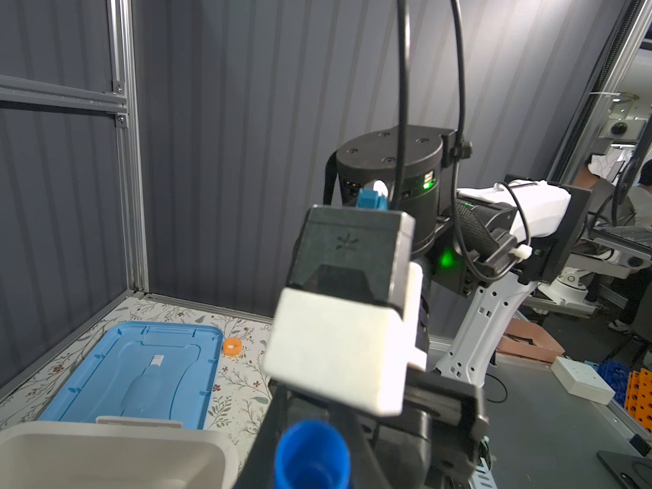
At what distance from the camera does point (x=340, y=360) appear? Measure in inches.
roughly 2.3 in
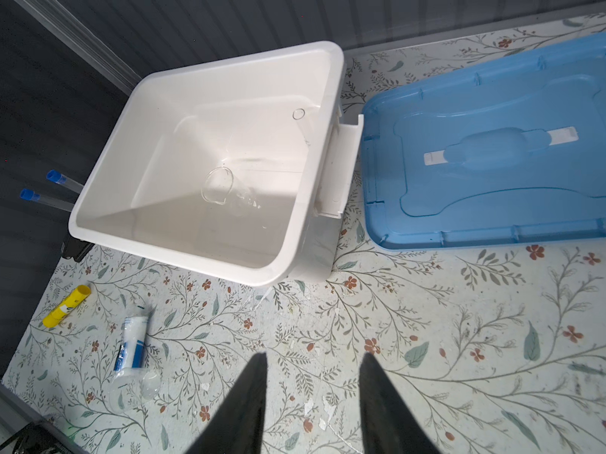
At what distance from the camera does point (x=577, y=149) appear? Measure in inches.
roughly 10.9 in
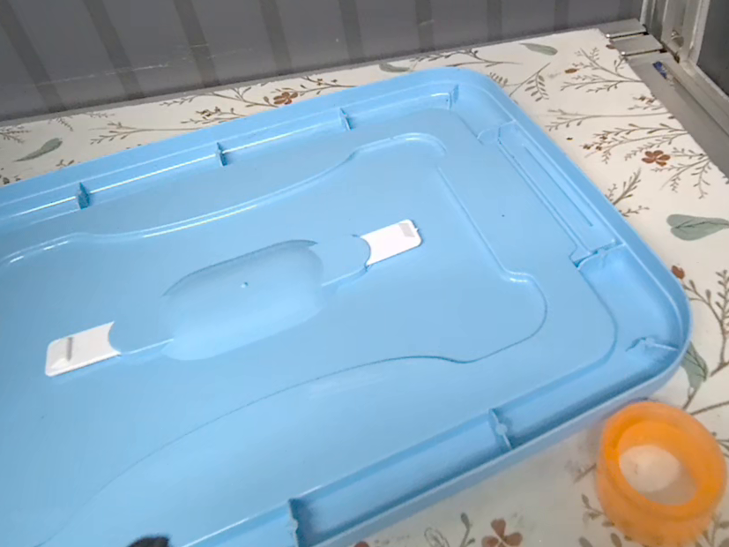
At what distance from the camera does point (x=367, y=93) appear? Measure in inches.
roughly 14.5 in
